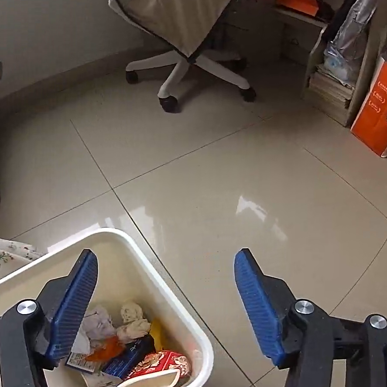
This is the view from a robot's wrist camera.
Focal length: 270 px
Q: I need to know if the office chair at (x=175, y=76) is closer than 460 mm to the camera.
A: no
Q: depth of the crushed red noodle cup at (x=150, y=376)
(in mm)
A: approx. 264 mm
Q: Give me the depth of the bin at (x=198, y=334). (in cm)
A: approx. 24.0 cm
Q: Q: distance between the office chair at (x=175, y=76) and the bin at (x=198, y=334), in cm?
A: approx. 93.2 cm
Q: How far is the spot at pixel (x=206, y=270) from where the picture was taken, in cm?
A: approx. 57.7 cm
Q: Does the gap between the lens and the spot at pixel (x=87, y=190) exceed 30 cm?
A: yes
